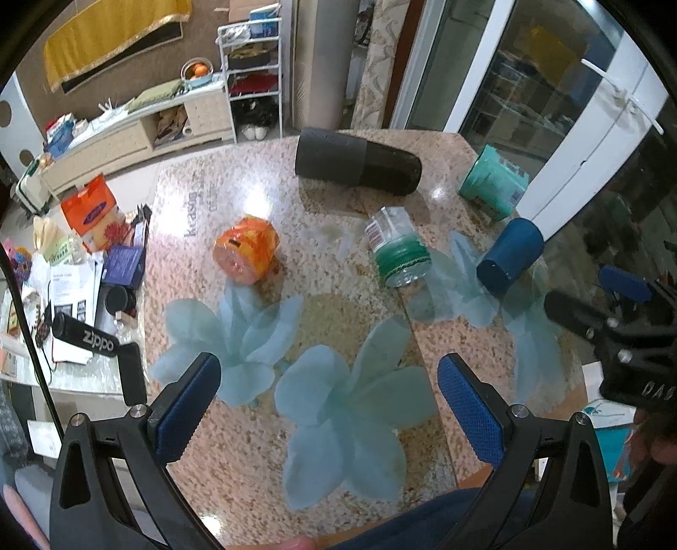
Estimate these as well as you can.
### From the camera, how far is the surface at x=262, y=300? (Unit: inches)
approximately 12 inches

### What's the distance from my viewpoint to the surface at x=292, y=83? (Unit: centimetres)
approximately 123 centimetres

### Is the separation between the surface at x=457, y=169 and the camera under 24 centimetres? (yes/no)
no

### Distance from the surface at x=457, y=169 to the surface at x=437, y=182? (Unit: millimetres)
approximately 77 millimetres

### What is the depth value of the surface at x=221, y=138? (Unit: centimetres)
approximately 146 centimetres

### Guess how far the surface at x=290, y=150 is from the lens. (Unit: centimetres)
approximately 40 centimetres

